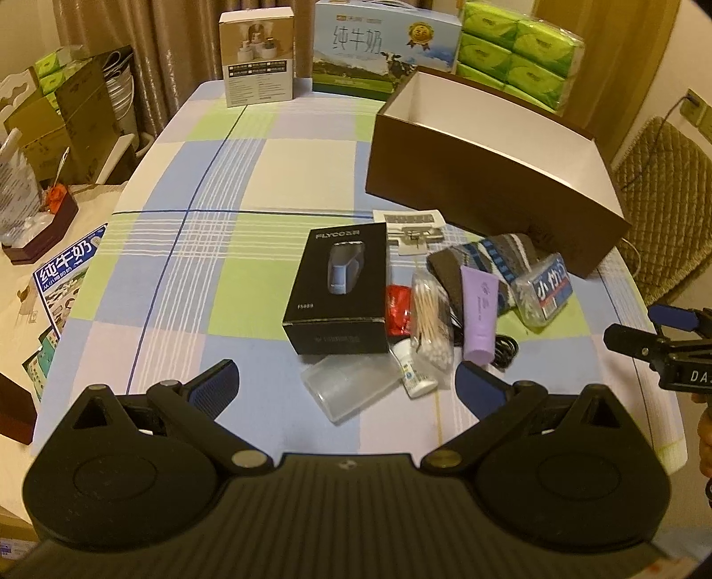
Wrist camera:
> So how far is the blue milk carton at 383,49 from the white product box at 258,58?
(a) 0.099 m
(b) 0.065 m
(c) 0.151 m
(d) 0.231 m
d
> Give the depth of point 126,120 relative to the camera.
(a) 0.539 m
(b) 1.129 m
b
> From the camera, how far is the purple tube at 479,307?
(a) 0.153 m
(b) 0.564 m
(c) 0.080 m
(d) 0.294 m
d
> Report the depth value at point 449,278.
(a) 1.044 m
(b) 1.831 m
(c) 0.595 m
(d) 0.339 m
d
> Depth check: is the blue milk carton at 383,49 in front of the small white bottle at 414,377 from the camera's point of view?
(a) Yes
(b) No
b
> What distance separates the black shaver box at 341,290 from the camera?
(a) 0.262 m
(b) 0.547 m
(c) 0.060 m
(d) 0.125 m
a
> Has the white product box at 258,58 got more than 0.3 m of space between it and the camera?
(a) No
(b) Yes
b
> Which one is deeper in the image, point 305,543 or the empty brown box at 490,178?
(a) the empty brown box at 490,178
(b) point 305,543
a
